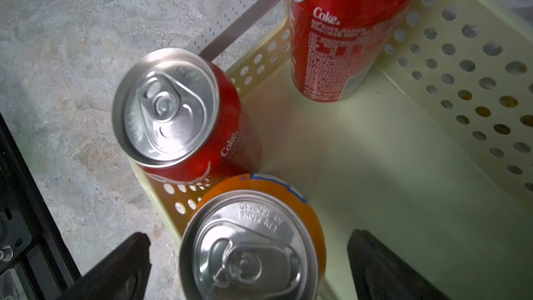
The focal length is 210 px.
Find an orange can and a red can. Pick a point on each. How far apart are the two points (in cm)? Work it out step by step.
Orange can: pixel (252, 259), depth: about 7.8 cm
Red can: pixel (183, 127), depth: about 9.8 cm
Gap in the image plane: about 5.8 cm
Depth gap = 9.8 - 7.8 = 2.0 cm
Straight-line distance = sqrt(gap in the image plane^2 + depth gap^2) = sqrt(5.8^2 + 2.0^2) = 6.1 cm
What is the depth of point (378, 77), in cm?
19.4
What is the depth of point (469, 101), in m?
0.145
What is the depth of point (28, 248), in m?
0.225
